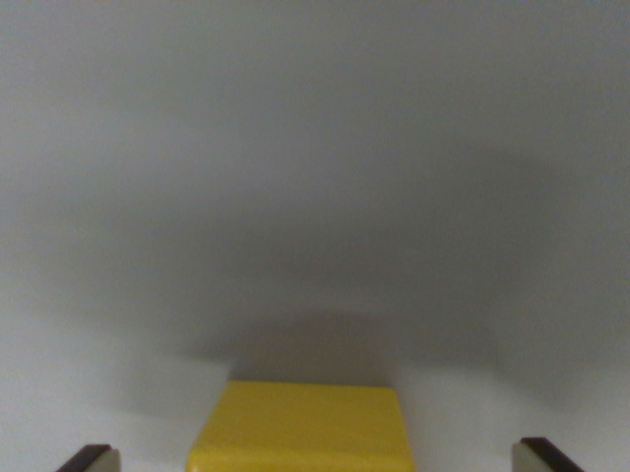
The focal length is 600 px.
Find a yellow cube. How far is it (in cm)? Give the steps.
Position in the image: (266, 427)
Opposite edges: (204, 426), (404, 426)
Size in the image = 404 - 204 = 200 px
True size ≈ 4.3 cm
Depth = focal length · true size / size in the image = 600 · 4.3 / 200 = 12.9 cm
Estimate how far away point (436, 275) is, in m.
0.151
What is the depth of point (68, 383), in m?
0.154
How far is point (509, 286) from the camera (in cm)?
15.1
